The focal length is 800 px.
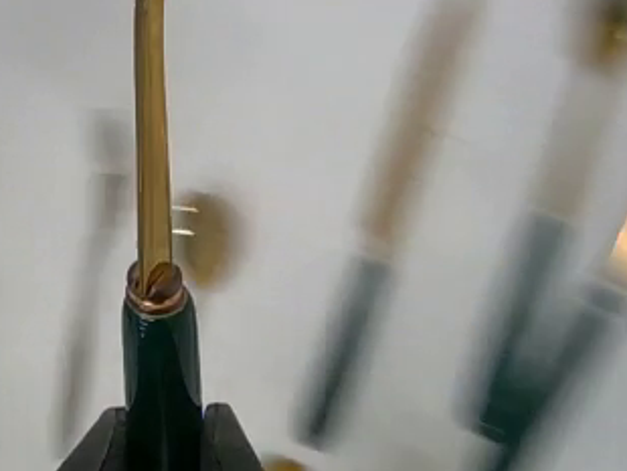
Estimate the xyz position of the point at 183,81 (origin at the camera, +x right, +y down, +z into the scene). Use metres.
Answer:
(-0.070, -0.081, 0.431)

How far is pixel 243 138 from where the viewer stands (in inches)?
15.72

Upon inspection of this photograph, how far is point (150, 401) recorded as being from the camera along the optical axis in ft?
0.388

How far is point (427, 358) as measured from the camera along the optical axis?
0.324 meters

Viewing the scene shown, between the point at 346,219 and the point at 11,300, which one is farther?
the point at 11,300

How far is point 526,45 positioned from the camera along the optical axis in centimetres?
32.9

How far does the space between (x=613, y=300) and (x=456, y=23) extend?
0.131 m

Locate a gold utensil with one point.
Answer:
(150, 132)

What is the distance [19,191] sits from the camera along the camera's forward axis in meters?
0.495

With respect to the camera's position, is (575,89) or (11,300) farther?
(11,300)

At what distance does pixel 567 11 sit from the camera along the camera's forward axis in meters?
0.323

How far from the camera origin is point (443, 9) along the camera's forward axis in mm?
352

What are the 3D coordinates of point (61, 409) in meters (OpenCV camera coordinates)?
(-0.143, 0.099, 0.435)

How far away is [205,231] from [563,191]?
0.171 m

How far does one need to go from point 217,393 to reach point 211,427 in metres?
0.260

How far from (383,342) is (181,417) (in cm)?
22.1

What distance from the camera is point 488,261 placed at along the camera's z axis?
31.9 centimetres

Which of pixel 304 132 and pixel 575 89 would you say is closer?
pixel 575 89
